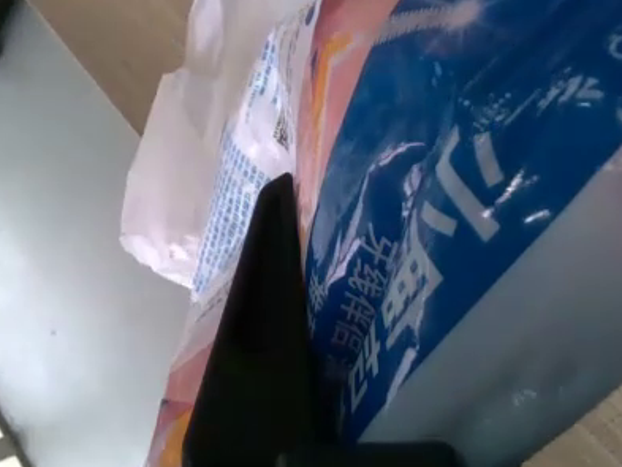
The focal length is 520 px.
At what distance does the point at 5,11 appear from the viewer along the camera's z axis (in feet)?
4.97

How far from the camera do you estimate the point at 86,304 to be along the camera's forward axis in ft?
4.82

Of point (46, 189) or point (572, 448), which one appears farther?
point (46, 189)

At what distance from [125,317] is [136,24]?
117.8 cm

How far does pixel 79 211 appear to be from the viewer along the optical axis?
4.841 feet

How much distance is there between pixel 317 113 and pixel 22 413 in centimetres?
186.0

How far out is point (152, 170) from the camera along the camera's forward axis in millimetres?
259

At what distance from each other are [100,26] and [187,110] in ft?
0.56

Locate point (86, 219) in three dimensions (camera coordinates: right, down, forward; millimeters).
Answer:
(-663, -42, 1467)

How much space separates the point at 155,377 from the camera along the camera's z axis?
1.35m

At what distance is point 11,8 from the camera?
5.124 feet

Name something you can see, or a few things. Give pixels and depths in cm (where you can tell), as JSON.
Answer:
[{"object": "packet", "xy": [507, 212]}, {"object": "bag", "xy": [192, 163], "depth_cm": 27.0}]

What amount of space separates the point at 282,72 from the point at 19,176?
1.75 meters

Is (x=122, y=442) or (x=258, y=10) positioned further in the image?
(x=122, y=442)

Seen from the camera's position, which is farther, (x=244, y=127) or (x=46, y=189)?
(x=46, y=189)

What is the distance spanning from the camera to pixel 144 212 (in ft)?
0.80

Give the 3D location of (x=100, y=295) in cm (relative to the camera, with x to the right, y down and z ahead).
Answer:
(-60.9, 17.8, 144.5)

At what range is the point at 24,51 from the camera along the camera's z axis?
1569 mm
